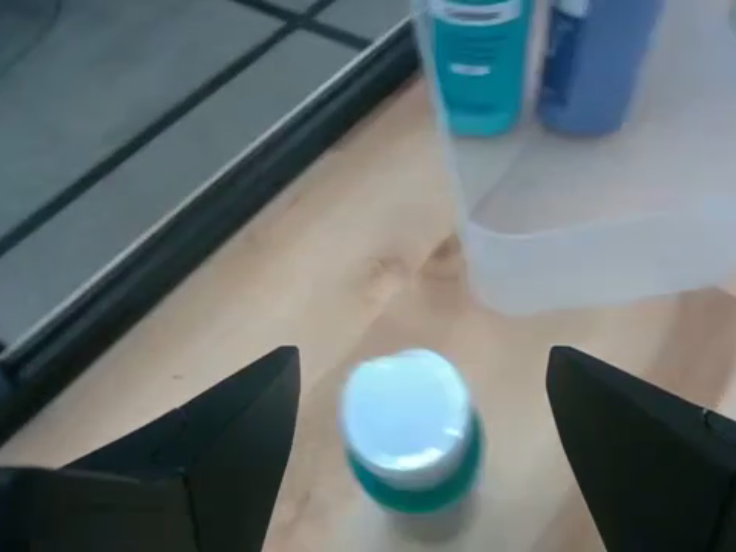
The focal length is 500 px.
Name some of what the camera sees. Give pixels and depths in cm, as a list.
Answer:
- teal bottle (410, 434): 12.8 cm

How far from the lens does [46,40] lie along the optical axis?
7.317 feet

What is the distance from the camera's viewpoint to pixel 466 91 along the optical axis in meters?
0.248

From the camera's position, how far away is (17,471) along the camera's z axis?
0.115ft

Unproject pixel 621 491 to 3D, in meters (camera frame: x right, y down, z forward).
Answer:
(0.041, 0.035, 0.078)

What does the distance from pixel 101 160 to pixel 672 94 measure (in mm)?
1825

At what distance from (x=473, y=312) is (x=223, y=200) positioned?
5.57 inches

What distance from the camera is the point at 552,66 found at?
243 millimetres

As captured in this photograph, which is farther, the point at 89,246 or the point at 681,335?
the point at 89,246

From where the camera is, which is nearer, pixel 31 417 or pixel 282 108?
pixel 31 417

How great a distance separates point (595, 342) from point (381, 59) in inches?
8.40

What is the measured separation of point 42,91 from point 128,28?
1.498 feet

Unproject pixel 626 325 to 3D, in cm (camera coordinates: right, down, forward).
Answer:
(11.0, 2.1, 20.6)

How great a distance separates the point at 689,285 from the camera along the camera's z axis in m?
0.208

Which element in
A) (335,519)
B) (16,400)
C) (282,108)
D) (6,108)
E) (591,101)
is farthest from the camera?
(6,108)

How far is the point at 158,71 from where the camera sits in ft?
6.423

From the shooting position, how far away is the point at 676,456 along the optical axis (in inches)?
2.57

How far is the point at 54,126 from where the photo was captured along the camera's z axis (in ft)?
6.138
